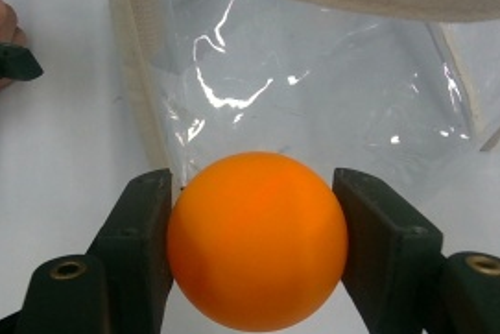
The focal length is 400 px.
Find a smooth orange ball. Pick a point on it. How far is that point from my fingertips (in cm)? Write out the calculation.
Where the fingertips would meet: pixel (256, 233), depth ≈ 11.2 cm
Smooth orange ball: pixel (255, 224), depth ≈ 8.7 cm
Ahead = object depth − fingertip depth = 8.7 − 11.2 = -2.5 cm
Right of the fingertips ≈ -0.2 cm
Down from the fingertips ≈ -0.3 cm
Total distance = √(ahead² + right² + down²) = √((-2.5)² + (-0.2)² + (-0.3)²) = 2.5 cm
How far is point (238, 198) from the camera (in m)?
0.090
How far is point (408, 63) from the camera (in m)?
0.310
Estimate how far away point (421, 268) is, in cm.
7.7
